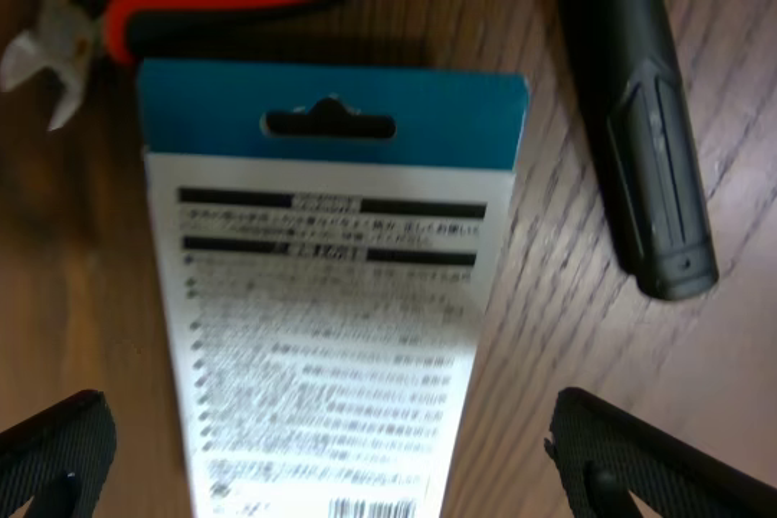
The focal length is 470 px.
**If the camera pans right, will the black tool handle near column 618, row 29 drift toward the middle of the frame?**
yes

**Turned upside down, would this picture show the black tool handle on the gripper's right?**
no

